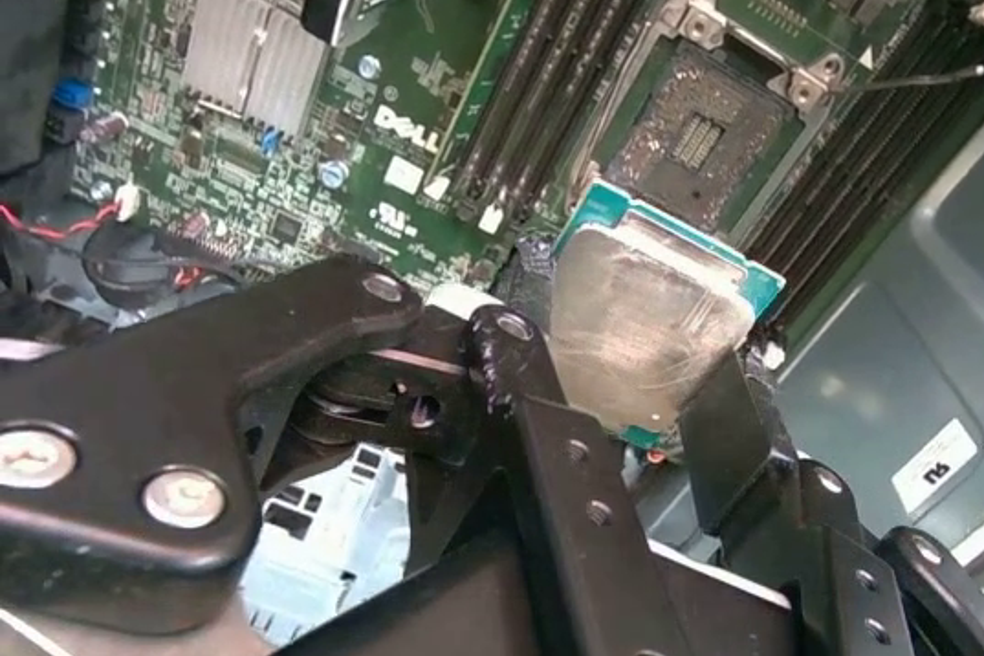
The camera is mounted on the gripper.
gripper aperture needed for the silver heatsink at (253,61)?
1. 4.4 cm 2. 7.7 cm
1
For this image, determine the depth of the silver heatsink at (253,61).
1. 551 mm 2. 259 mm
2
